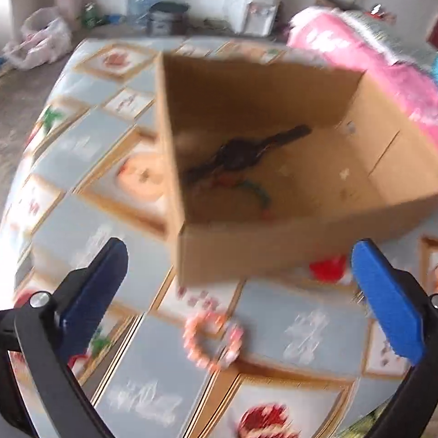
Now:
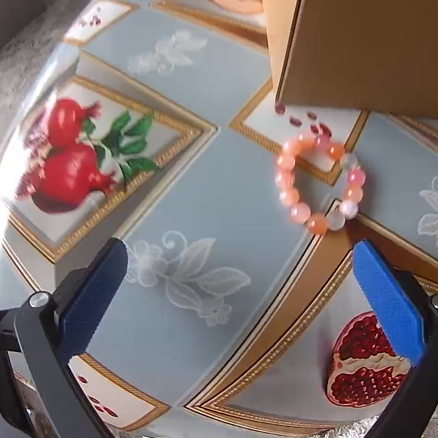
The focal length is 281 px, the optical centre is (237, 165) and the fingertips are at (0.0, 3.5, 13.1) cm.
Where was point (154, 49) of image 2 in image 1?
[87, 246]
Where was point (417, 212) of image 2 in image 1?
[284, 343]
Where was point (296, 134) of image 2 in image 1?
[193, 312]
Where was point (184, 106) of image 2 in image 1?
[119, 298]
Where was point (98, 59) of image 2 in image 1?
[47, 254]
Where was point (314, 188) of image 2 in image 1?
[209, 344]
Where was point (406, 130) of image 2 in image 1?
[275, 287]
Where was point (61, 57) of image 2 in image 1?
[15, 247]
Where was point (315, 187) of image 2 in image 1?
[210, 343]
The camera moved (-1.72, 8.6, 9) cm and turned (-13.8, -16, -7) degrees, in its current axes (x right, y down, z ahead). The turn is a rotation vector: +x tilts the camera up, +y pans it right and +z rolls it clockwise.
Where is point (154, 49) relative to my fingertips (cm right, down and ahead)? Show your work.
In image 1: (87, 246)
Lens distortion: too large to triangulate
Estimated depth ≈ 18.5 cm
Right of the camera ≈ -6.0 cm
Down from the camera ≈ -8.4 cm
Offset = (right, down, depth) - fingertips = (-6.0, -8.4, 18.5) - (0.0, 3.5, 13.1) = (-6.0, -11.9, 5.4) cm
Would the fingertips close on that exact spot? no
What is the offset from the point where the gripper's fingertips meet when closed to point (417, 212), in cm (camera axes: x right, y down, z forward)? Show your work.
In image 1: (284, 343)
Lens distortion: too large to triangulate
Estimated depth ≈ 13.7 cm
Right of the camera ≈ 10.5 cm
Down from the camera ≈ 2.7 cm
Offset = (right, down, depth) - fingertips = (10.5, 2.7, 13.7) - (0.0, 3.5, 13.1) = (10.5, -0.8, 0.6) cm
Would the fingertips close on that exact spot? no
